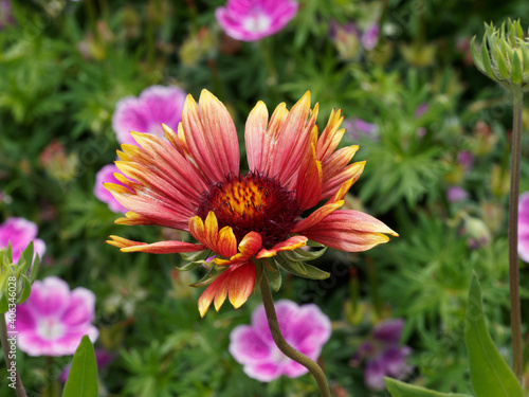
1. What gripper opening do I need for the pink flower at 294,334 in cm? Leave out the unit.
2.8
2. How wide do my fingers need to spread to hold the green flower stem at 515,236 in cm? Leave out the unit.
0.2
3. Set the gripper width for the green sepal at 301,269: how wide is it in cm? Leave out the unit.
0.3
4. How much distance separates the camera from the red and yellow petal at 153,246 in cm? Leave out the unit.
22.6
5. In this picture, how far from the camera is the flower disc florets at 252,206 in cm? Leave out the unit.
25.4
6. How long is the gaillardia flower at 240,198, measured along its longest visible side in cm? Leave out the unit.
7.2
